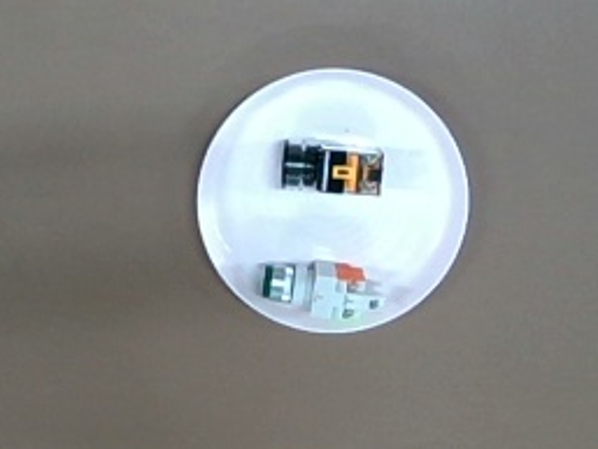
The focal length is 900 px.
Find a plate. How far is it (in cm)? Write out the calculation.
Pixel: (401, 233)
Endpoints: (198, 200), (468, 200)
Apparent size = 468 − 198 = 270 px
Physical size ≈ 18.5 cm
Depth = focal length × physical size ÷ apparent size = 900 × 18.5 ÷ 270 = 61.7 cm
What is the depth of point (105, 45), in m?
0.63
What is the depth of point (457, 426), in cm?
65.2
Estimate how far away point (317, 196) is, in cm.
63.1
